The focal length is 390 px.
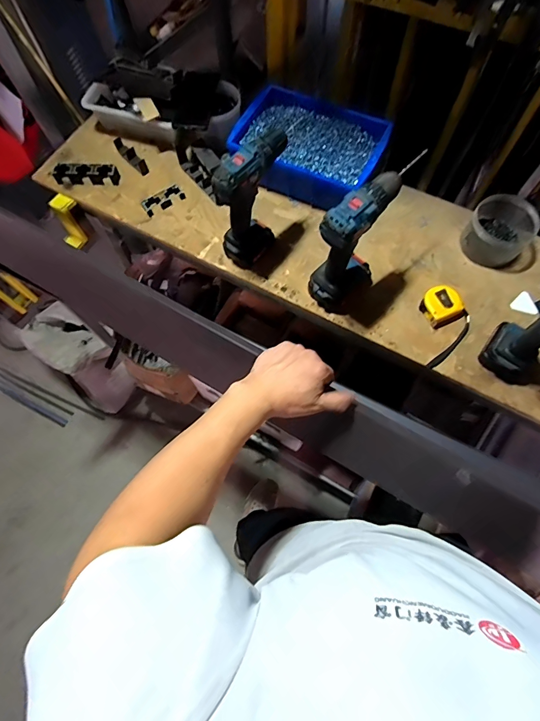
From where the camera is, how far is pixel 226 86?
0.853m

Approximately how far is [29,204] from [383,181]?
155.4cm

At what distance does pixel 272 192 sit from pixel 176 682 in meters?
0.833

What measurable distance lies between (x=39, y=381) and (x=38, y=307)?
90.9 centimetres

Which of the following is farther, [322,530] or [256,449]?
[256,449]

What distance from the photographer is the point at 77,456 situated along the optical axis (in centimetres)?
156.6

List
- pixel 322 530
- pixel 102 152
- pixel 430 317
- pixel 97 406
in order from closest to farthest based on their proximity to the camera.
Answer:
pixel 322 530
pixel 430 317
pixel 102 152
pixel 97 406

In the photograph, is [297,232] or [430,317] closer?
[430,317]

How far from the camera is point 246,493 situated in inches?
57.87

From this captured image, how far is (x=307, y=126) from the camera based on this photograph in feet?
2.703

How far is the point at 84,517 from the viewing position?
1.410m

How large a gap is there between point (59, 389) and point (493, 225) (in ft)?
5.391

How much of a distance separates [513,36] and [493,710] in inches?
37.34

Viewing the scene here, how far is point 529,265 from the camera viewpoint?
760 millimetres

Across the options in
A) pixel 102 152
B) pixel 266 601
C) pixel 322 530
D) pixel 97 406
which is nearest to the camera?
pixel 266 601

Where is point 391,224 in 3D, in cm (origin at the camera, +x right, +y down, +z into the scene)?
(25.0, -27.9, 79.3)

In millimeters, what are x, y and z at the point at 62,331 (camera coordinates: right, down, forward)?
(-808, -114, 1499)

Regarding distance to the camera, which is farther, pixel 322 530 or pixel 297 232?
pixel 297 232

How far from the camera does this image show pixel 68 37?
5.131 ft

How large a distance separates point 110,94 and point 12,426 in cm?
133.8

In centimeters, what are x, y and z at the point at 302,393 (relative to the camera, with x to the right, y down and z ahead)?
(3.9, 4.0, 46.2)

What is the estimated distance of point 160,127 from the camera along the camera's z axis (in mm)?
828

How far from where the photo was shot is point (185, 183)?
2.779ft
